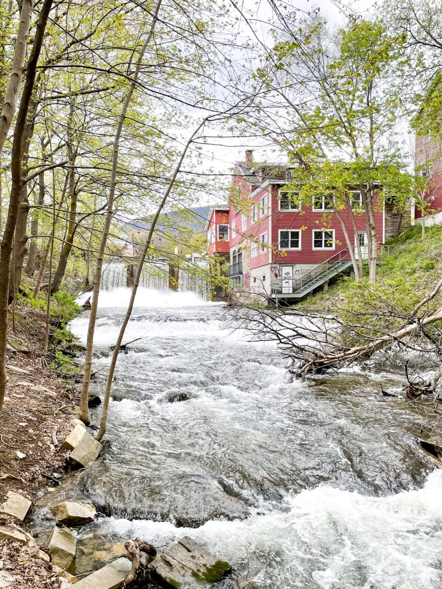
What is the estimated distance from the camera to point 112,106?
612 cm

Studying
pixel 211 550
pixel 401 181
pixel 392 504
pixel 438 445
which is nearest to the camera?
pixel 211 550

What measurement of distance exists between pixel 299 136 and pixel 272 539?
4641mm

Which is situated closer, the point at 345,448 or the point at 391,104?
the point at 345,448

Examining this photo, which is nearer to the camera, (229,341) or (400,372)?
(400,372)

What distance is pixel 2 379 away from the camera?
10.9 feet

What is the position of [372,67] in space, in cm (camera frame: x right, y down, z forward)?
(215, -321, 527)

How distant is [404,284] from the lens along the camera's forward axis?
9.77 metres

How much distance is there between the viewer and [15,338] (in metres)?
8.27

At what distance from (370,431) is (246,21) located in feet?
19.2

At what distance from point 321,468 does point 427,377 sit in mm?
5296

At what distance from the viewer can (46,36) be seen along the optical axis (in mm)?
5797

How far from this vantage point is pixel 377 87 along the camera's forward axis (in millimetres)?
17109

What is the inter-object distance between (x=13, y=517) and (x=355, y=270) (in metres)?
18.9

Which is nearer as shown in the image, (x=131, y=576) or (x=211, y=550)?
(x=131, y=576)

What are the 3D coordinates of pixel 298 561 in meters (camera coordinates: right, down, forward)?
(0.72, 2.48, 3.45)

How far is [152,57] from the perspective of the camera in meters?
5.20

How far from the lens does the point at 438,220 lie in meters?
24.9

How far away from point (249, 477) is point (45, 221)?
355 inches

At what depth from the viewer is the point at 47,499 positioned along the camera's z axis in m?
3.84

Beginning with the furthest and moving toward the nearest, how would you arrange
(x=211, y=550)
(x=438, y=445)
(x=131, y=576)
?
1. (x=438, y=445)
2. (x=211, y=550)
3. (x=131, y=576)

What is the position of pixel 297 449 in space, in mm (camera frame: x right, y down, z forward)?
(1145, 2309, 5543)

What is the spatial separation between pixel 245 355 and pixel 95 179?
25.4 ft
